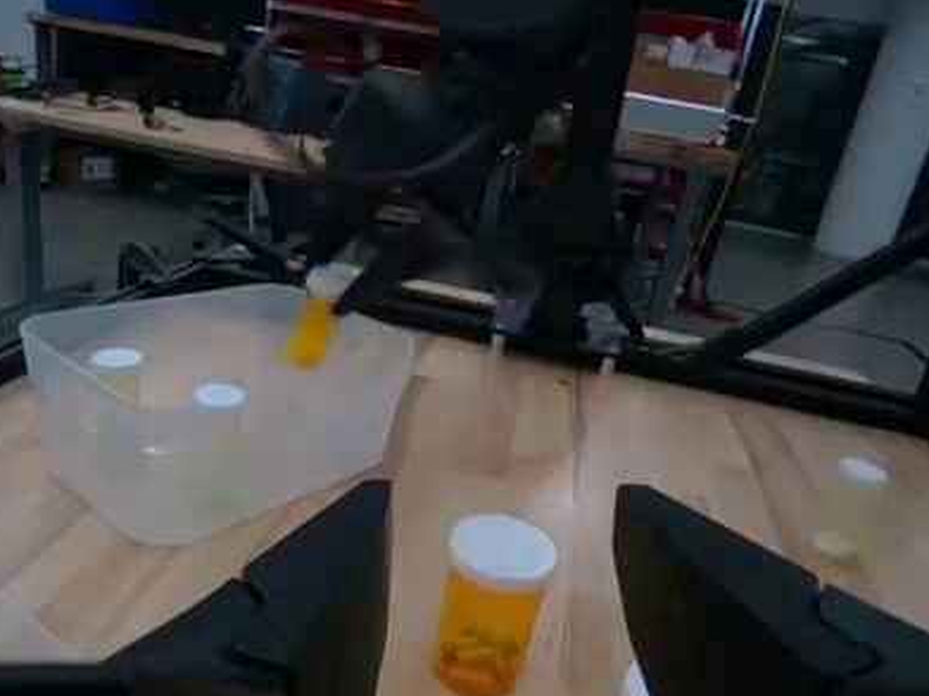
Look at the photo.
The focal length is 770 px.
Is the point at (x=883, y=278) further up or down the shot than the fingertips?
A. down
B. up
B
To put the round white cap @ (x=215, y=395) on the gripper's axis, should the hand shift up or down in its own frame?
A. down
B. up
A
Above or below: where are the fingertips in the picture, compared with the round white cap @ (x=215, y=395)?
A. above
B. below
B
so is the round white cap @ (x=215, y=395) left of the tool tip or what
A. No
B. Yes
B
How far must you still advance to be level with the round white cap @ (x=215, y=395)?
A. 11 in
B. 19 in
A
